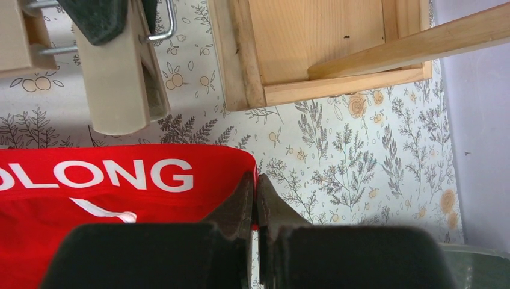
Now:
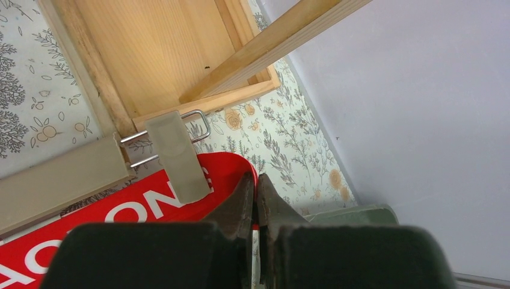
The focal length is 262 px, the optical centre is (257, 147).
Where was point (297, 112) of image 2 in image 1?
[429, 112]
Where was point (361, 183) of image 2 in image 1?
[476, 214]
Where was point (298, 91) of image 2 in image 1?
[439, 85]
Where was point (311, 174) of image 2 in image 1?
[422, 189]
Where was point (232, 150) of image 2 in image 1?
[346, 140]
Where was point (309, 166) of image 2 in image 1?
[423, 179]
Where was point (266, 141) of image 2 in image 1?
[385, 139]
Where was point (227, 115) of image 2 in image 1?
[351, 99]
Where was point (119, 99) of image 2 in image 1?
[257, 62]
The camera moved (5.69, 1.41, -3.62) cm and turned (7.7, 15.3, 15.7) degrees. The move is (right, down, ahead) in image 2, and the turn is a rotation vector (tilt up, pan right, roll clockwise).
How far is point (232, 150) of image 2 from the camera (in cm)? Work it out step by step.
Same point in image 1: (346, 140)
Lens distortion: small
Corrected for the turn = (346, 140) rotated by (-7.7, -15.3, -15.7) degrees = (273, 161)
Disparity in x = 273 − 232 = 41 px
Pixels from centre = 273 − 257 = 16 px
Depth = (focal length × move right − pixels from centre × move ahead) ÷ disparity = (262 × 5.69 − 16 × (-3.62)) ÷ 41 = (1490.78 − (-57.92)) ÷ 41 = 1548.7 ÷ 41 = 37.8 cm
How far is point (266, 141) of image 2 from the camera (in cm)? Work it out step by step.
Same point in image 1: (385, 139)
Lens distortion: small
Corrected for the turn = (385, 139) rotated by (-7.7, -15.3, -15.7) degrees = (306, 151)
Disparity in x = 306 − 266 = 40 px
Pixels from centre = 306 − 257 = 49 px
Depth = (focal length × move right − pixels from centre × move ahead) ÷ disparity = (262 × 5.69 − 49 × (-3.62)) ÷ 40 = (1490.78 − (-177.38)) ÷ 40 = 1668.16 ÷ 40 = 41.7 cm
